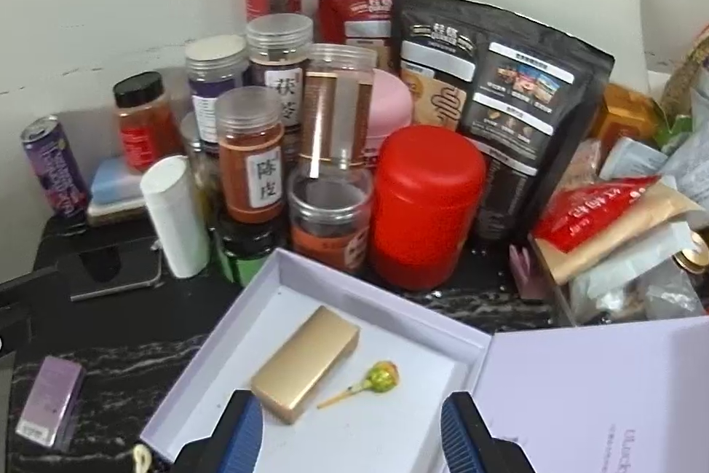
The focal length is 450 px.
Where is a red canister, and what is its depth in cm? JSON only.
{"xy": [432, 174], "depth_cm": 36.7}
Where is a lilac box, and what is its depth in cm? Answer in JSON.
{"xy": [642, 415], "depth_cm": 23.7}
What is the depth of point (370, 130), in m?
0.41
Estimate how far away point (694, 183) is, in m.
0.39
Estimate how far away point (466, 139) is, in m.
0.40
